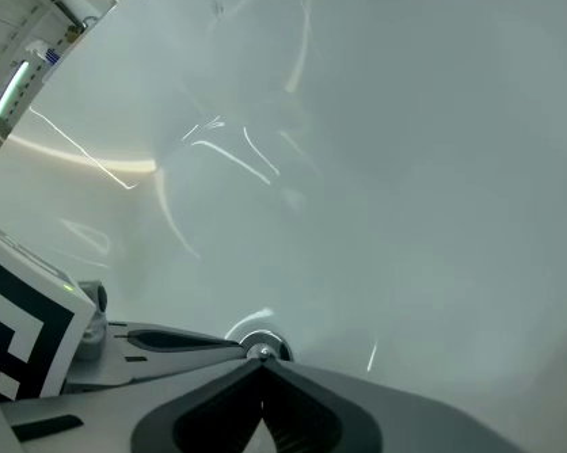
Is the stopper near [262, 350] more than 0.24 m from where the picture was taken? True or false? false
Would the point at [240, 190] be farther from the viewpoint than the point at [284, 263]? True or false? true
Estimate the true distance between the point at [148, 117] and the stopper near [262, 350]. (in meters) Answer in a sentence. The distance from the point at [148, 117] to the stopper near [262, 350] is 0.705 m.
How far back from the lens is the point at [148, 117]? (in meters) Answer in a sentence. From the viewpoint of this photo, the point at [148, 117] is 0.532 m away.
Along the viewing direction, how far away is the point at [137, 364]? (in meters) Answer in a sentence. The estimated depth of the point at [137, 364] from the camera is 0.083 m.
